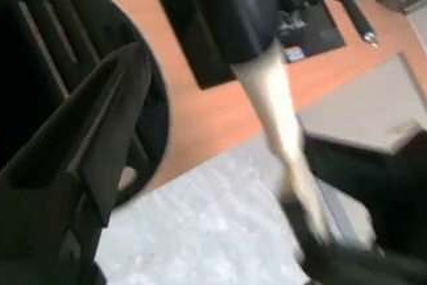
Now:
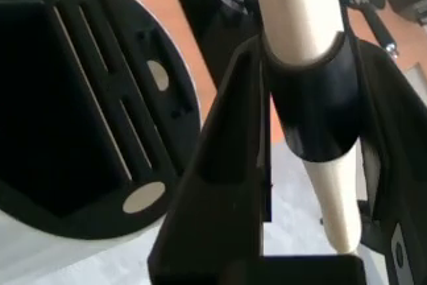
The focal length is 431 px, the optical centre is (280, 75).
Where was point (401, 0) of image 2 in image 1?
out of view
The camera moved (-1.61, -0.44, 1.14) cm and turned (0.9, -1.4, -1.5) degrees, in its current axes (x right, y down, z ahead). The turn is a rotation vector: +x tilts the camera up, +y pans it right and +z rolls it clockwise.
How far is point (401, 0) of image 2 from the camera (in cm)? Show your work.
Match in image 1: out of view, so can't triangulate
Depth by eye ≈ 170.8 cm
